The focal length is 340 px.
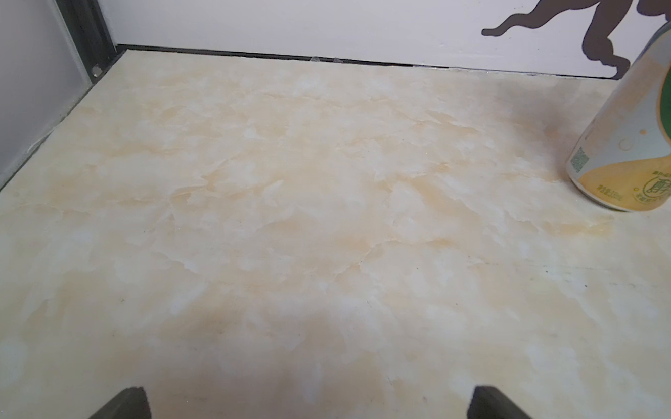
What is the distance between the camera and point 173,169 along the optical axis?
0.825ft

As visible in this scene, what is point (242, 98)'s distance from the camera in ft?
1.055

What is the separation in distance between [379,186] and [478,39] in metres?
0.270

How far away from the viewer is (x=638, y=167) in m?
0.237

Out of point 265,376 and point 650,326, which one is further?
point 650,326

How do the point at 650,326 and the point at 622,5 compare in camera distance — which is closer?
the point at 650,326

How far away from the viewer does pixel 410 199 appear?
0.835 ft

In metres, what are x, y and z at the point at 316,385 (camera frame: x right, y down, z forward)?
(-0.010, 0.081, 0.164)

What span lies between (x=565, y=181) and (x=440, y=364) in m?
0.189

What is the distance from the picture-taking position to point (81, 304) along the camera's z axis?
6.92 inches

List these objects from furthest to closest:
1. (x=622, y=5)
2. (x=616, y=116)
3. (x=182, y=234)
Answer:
1. (x=622, y=5)
2. (x=616, y=116)
3. (x=182, y=234)

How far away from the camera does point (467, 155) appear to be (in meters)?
0.295

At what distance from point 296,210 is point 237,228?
4.3 centimetres

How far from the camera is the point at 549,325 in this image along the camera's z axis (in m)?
0.200

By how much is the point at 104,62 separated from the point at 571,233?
1.641 ft

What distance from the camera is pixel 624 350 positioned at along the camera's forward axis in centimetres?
19.6

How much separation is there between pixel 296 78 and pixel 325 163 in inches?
5.05

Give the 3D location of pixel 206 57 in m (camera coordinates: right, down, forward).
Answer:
(-0.146, -0.158, 0.369)

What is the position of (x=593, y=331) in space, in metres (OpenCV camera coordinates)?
(0.142, 0.064, 0.201)

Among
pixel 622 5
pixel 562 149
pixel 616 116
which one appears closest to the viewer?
pixel 616 116

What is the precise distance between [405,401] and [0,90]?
0.411m

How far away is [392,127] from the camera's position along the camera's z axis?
313mm
